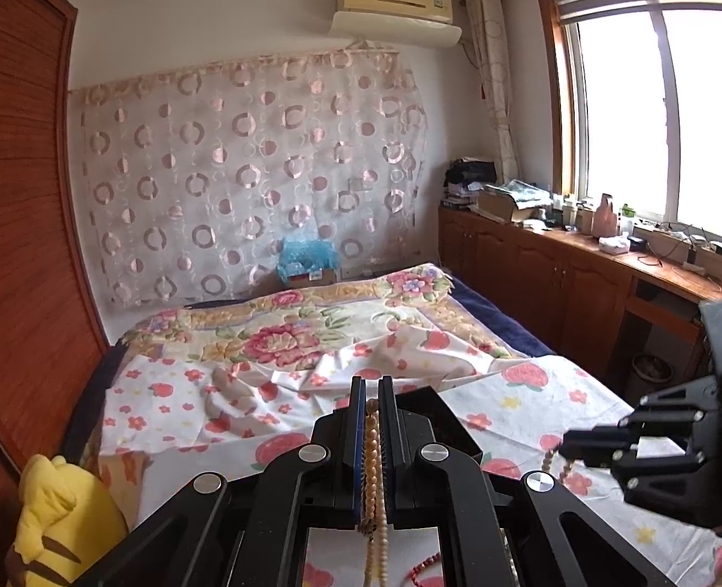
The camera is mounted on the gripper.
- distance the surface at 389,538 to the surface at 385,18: 230.6 cm
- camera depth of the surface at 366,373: 96.6 cm
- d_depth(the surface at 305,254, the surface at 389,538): 185.0 cm
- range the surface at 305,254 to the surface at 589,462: 204.2 cm
